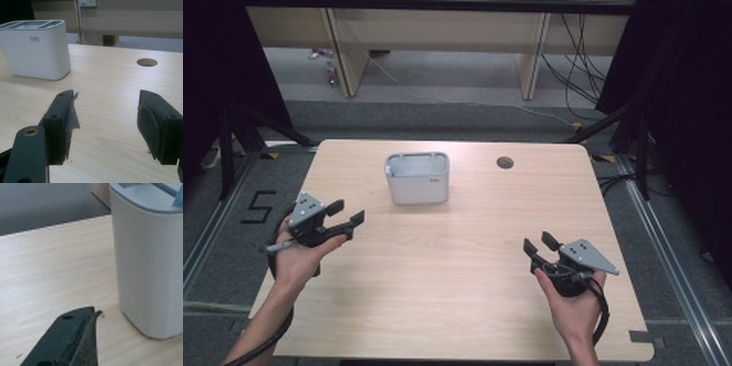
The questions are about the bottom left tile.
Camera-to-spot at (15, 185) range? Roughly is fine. 100 in
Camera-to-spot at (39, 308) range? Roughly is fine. 13 in
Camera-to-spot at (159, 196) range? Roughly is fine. 10 in
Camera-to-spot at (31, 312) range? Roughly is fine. 12 in
